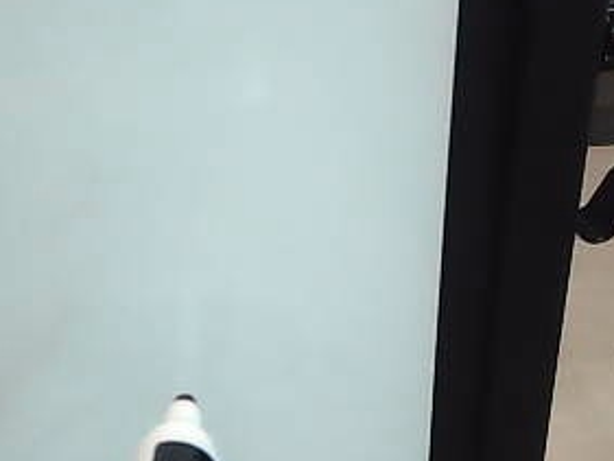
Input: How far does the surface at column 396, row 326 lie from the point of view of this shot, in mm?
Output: 329 millimeters or so.
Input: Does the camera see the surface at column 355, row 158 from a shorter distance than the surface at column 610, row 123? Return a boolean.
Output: true
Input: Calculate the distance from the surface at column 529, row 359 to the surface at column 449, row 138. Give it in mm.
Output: Looks like 77 millimeters.
